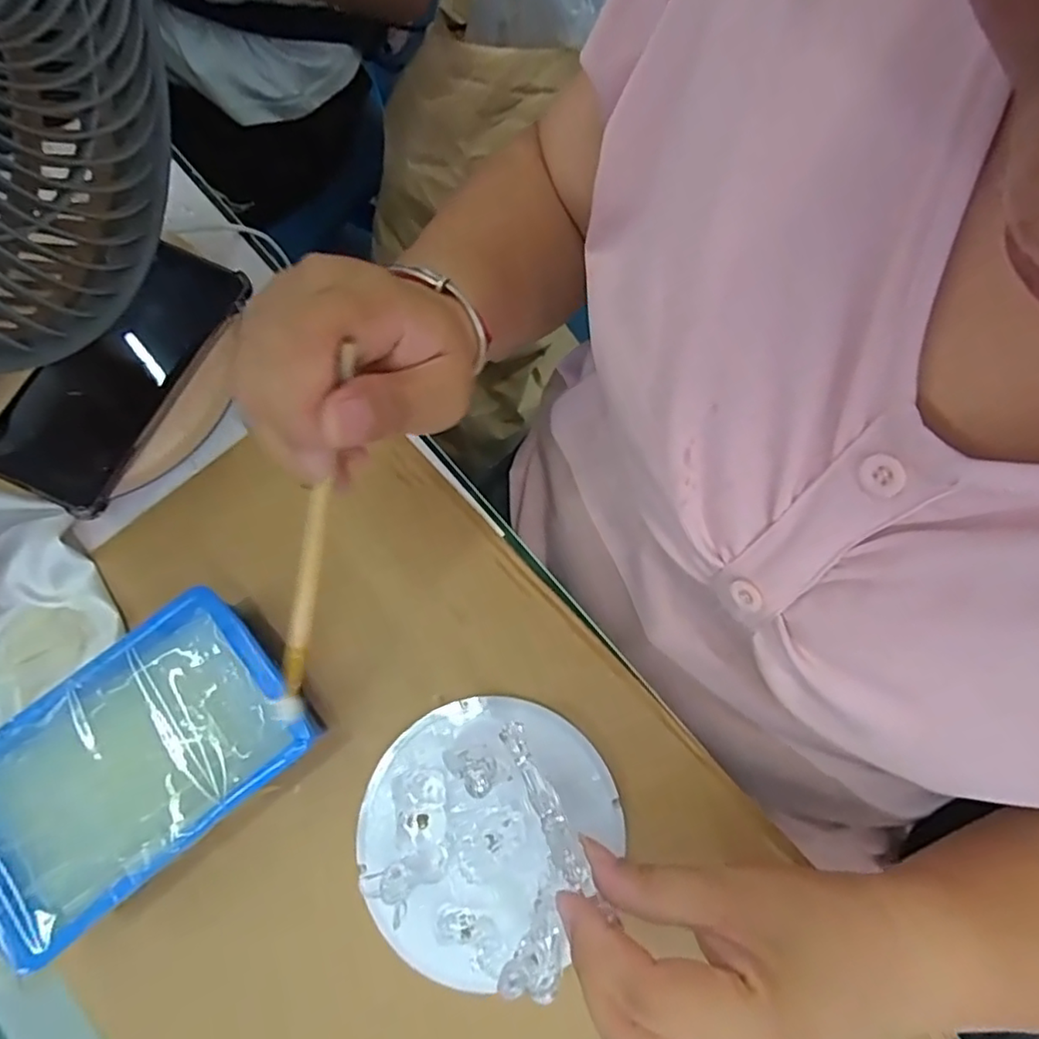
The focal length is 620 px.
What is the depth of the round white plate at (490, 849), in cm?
30.3
